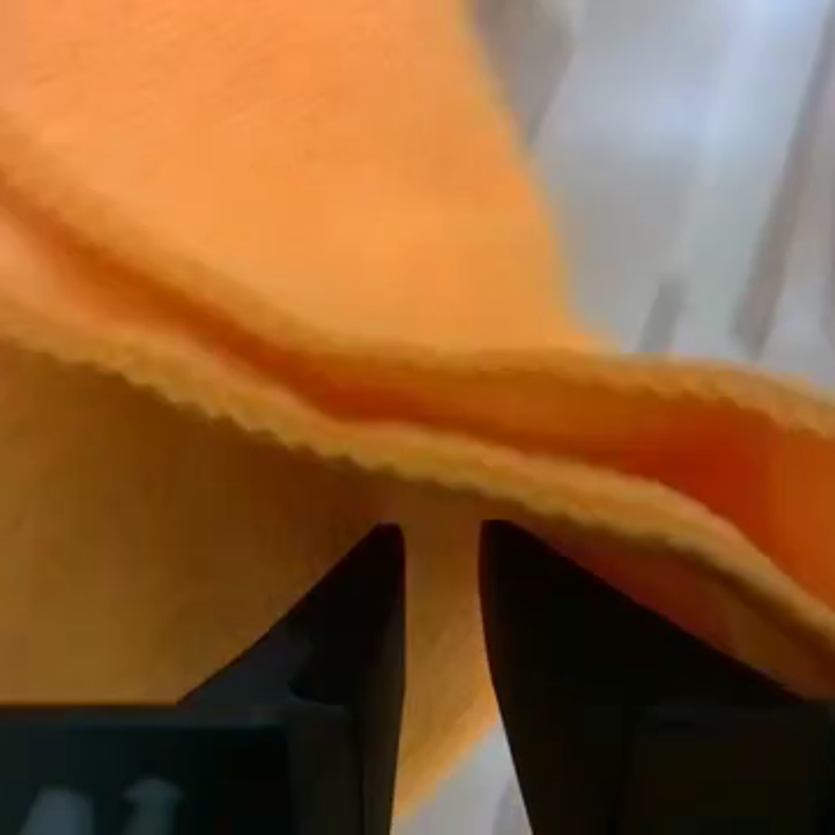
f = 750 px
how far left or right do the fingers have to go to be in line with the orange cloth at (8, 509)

Something like 5.3 centimetres left.

